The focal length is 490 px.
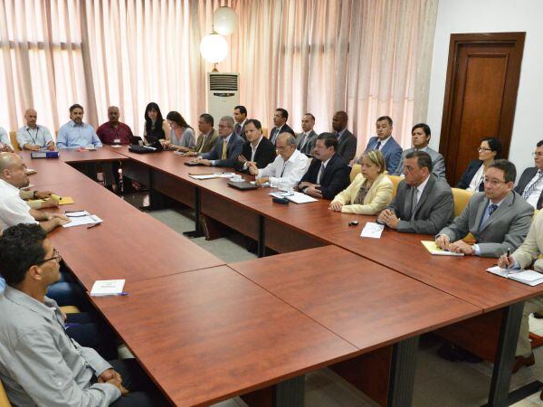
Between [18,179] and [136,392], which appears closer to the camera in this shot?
[136,392]

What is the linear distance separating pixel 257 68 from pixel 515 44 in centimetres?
502

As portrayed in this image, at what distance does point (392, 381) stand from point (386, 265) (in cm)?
77

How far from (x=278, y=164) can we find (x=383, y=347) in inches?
129

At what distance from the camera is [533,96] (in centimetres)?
485

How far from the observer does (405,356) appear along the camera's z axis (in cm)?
222

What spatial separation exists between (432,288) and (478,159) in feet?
11.0

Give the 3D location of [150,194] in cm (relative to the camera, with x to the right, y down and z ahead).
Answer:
(-167, -13, 691)

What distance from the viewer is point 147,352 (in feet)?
6.21

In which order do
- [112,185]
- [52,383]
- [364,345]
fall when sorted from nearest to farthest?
1. [52,383]
2. [364,345]
3. [112,185]

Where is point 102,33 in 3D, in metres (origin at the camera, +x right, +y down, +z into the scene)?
(-2.81, -2.85, 8.34)

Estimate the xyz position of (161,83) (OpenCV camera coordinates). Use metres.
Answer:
(-1.98, -2.17, 8.99)

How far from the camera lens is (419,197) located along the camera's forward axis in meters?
3.69

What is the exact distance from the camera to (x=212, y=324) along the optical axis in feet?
6.94

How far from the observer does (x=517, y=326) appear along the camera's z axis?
2.57m

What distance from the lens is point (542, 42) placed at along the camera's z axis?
472 centimetres

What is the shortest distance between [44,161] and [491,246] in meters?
5.46

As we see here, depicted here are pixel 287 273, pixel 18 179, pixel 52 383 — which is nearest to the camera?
pixel 52 383

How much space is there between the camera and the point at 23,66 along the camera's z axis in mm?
7910

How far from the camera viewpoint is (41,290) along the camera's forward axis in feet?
5.91

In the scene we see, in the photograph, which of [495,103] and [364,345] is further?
[495,103]

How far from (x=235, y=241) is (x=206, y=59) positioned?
4344 millimetres

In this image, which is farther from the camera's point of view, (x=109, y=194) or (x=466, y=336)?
(x=109, y=194)
